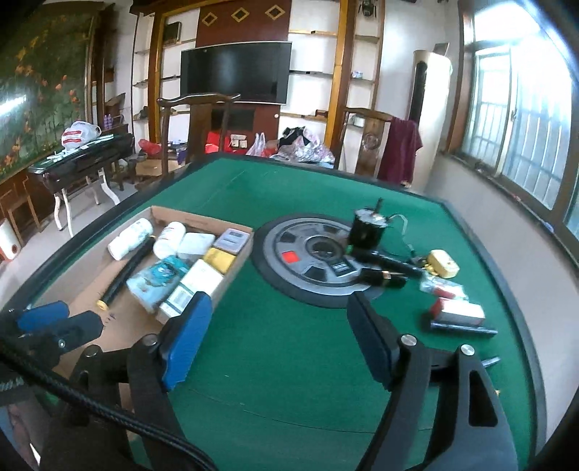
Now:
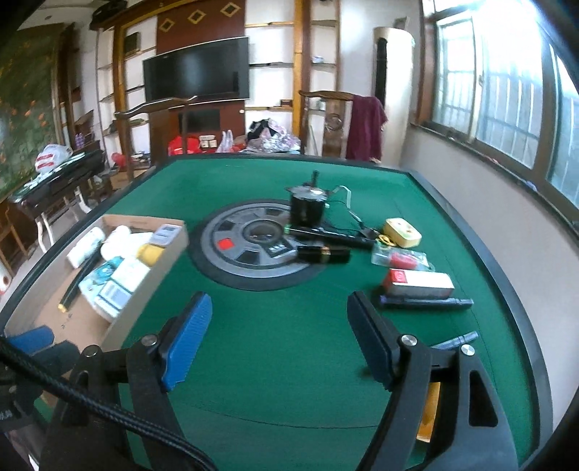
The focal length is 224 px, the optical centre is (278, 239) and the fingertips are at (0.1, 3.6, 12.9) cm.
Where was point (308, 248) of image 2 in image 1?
[372, 271]
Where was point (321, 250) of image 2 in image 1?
[382, 275]
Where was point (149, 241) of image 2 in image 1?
[216, 245]
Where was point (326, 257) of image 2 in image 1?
[386, 281]
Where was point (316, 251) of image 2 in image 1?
[378, 275]
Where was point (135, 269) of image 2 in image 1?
[207, 275]
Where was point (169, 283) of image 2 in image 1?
[234, 291]
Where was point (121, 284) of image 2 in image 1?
[191, 290]
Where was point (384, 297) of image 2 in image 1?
[433, 322]
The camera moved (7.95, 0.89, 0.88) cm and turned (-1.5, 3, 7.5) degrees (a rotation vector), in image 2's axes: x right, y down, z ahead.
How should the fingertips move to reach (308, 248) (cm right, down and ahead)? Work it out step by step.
Same point in image 1: (372, 271)
Lens distortion: too large to triangulate
Estimated depth: about 29.2 cm
Right of the camera = (x - centre x) * depth / focal length = (308 - 278) * 29.2 / 224 = 3.9 cm
Down from the camera = (y - centre y) * depth / focal length = (248 - 239) * 29.2 / 224 = 1.2 cm
Offset = (right, down, depth) - fingertips = (3.9, 1.2, 29.2) - (0.1, 3.6, 12.9) = (3.8, -2.4, 16.3) cm
Between the fingers? no
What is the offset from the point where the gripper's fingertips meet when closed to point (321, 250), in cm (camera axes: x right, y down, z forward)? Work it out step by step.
Same point in image 1: (382, 275)
Lens distortion: too large to triangulate
Estimated depth: about 28.6 cm
Right of the camera = (x - centre x) * depth / focal length = (321 - 278) * 28.6 / 224 = 5.5 cm
Down from the camera = (y - centre y) * depth / focal length = (250 - 239) * 28.6 / 224 = 1.4 cm
Offset = (right, down, depth) - fingertips = (5.5, 1.4, 28.6) - (0.1, 3.6, 12.9) = (5.4, -2.2, 15.7) cm
Between the fingers? no
